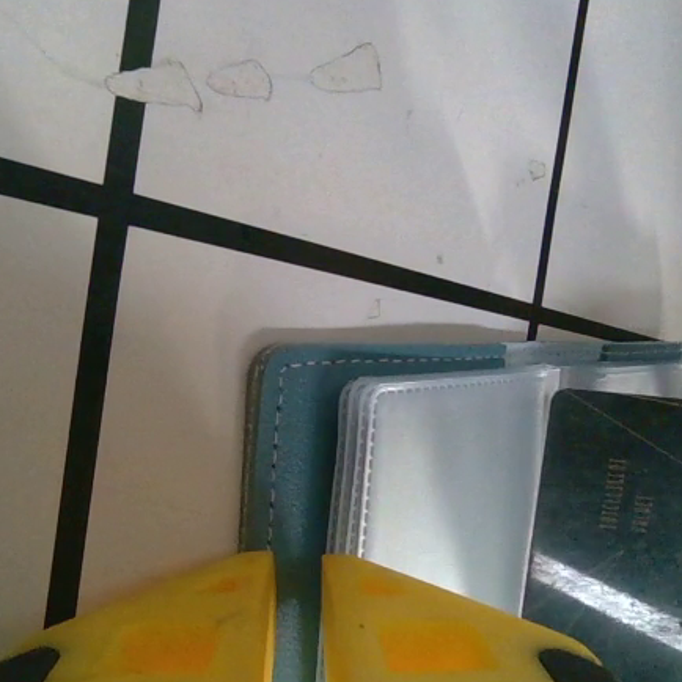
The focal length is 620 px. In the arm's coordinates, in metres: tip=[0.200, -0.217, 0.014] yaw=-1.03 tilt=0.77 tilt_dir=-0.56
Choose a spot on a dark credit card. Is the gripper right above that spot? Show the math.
Dark credit card: pixel (643, 513)
Where the gripper would land: (289, 579)
Gap right in the image: about 0.075 m
Gap up in the image: about -0.002 m
Image right, in the arm's axes = (cos(yaw), sin(yaw)) = (cos(-1.03), sin(-1.03)) = (0.515, -0.857)
Image up, in the arm's axes = (-sin(yaw), cos(yaw)) = (0.857, 0.515)
Move = gap right * image right + gap up * image up = 0.075 * (0.515, -0.857) + (-0.002) * (0.857, 0.515) = (0.037, -0.065) m
Goal = tip + move = (0.200, -0.217) + (0.037, -0.065) = (0.237, -0.282) m
Length of the move = sqrt(0.037^2 + (-0.065)^2) = 0.075 m
Lined up (within 0.02 m)? 0.075 >= 0.02, so no
